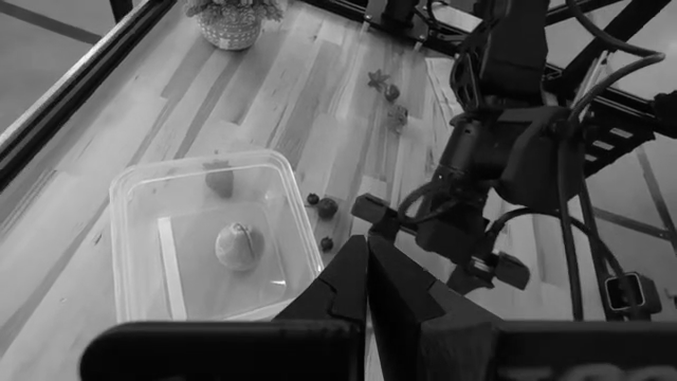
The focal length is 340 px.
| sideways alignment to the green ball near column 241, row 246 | 4 in to the left |
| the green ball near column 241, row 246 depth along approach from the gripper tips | 9 in |
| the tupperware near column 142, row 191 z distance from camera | 15 in |
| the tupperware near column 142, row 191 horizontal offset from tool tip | 9 in to the left |
